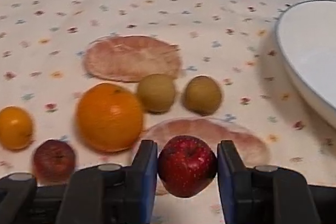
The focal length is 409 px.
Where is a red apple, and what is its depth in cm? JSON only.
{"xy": [187, 166], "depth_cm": 13.7}
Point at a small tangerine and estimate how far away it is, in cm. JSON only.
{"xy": [14, 126], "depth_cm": 22.2}
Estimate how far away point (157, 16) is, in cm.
38.7
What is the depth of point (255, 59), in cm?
35.5
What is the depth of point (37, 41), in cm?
31.7
